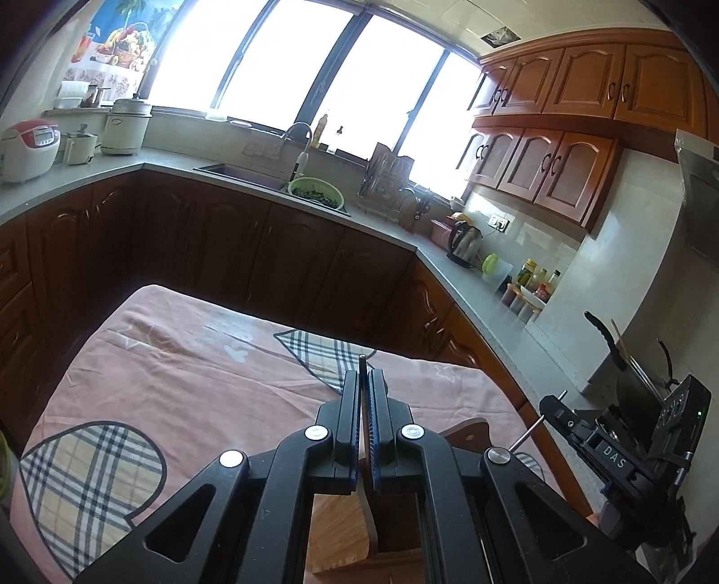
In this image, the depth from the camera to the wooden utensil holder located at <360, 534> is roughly 4.7 inches.
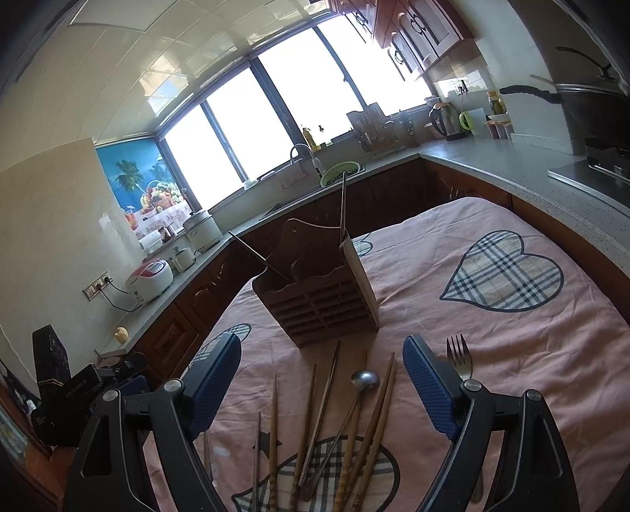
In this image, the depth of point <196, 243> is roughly 70.7 inches.
